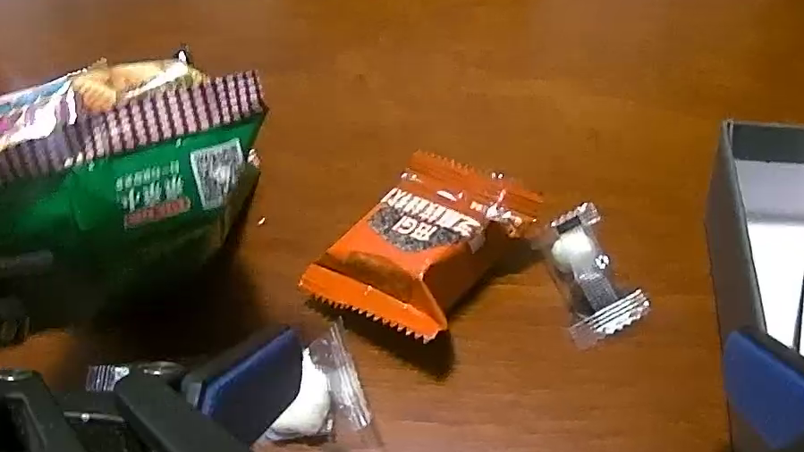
Counting pixel columns from the left edge, does the small white candy at pixel 307,425 sit in a higher-numbered column than the orange snack pack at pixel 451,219? no
Trimming a strip off just one side edge, which side, left or right, would you crop to cut out the small white candy at pixel 307,425 but keep the orange snack pack? left
